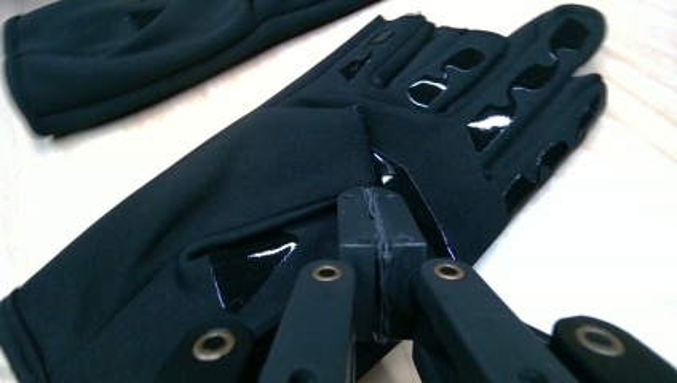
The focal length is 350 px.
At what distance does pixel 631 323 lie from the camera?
9.4 centimetres

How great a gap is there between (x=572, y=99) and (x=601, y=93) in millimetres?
12

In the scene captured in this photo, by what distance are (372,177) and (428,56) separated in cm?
6.7

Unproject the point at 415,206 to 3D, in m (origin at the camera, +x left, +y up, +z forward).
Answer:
(-0.024, -0.005, 0.108)

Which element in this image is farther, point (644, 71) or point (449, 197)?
point (644, 71)

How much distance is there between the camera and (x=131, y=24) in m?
0.179

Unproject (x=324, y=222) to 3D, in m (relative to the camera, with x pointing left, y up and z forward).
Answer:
(0.004, -0.010, 0.111)

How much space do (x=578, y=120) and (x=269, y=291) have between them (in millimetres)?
111

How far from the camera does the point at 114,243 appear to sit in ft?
0.373

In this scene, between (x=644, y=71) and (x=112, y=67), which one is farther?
(x=112, y=67)

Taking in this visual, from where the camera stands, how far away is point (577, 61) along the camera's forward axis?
0.414ft

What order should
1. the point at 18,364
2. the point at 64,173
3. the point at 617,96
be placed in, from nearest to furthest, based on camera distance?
the point at 18,364
the point at 617,96
the point at 64,173

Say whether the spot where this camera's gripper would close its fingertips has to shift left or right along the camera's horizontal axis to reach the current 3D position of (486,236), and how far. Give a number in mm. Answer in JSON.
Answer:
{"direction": "right", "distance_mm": 34}

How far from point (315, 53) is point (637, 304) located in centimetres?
15.5

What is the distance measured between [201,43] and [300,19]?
50 mm

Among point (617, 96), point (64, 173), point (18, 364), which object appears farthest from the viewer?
point (64, 173)

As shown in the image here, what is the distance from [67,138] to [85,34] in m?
0.058

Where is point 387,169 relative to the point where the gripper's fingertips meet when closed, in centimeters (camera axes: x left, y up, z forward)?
(-0.8, 1.4, 0.6)

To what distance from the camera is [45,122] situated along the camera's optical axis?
158 millimetres

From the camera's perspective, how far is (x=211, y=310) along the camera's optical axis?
10.0cm

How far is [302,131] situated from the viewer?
131 millimetres

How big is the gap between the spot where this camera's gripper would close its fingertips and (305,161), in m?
0.028

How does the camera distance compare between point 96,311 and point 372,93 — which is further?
point 372,93

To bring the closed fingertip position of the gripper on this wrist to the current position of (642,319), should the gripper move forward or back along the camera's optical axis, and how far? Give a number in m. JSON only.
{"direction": "back", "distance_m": 0.018}

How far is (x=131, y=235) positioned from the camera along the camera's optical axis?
0.375 ft

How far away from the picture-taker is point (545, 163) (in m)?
0.107

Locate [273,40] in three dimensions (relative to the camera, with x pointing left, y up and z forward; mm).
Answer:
(32, 76, 175)
